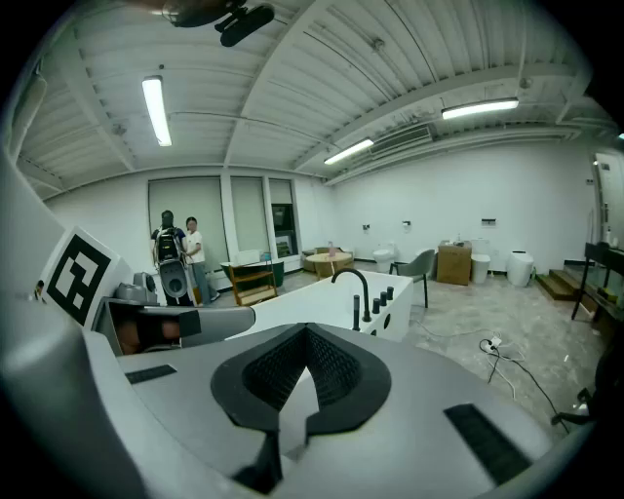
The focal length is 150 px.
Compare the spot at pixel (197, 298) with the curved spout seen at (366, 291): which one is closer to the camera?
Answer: the curved spout seen at (366, 291)
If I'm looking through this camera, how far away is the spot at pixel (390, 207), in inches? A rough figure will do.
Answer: 128in
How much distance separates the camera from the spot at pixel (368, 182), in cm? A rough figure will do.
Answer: 358cm
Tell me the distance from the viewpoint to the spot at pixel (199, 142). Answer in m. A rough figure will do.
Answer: 1.80m
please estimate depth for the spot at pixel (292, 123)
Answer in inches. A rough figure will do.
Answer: 75in
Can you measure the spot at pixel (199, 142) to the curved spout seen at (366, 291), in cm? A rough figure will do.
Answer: 318cm
